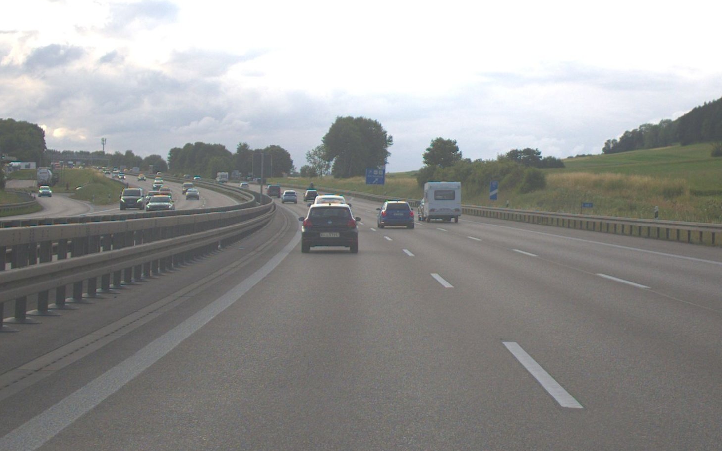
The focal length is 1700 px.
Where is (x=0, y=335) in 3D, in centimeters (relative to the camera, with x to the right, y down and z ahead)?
(-394, 120, 1873)

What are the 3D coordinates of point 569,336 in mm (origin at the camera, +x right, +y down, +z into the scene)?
(2489, 1315, 20289)

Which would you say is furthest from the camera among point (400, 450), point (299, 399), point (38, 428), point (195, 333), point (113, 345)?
point (195, 333)

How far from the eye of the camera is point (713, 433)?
38.7 feet

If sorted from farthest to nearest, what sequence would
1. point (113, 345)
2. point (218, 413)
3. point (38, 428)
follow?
point (113, 345) > point (218, 413) > point (38, 428)

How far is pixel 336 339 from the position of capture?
65.0 feet

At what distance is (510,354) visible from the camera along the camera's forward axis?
1798cm

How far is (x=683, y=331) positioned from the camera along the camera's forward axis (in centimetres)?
2142

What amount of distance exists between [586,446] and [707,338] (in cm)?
953

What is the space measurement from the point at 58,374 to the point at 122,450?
500cm

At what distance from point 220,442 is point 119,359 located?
629 centimetres

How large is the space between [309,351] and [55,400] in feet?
16.8

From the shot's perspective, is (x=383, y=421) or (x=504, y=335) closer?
(x=383, y=421)

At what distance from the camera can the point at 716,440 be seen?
37.6ft

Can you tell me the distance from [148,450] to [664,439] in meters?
3.46

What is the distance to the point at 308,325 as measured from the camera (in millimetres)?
22135

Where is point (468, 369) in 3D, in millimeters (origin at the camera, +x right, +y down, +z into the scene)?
(1034, 1374, 16277)

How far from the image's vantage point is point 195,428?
11.9 meters

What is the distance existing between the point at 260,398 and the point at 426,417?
1791 mm

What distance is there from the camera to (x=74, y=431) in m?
11.7

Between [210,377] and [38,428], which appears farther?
[210,377]

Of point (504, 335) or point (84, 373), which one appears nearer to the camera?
point (84, 373)

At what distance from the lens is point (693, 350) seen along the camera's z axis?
1863 cm
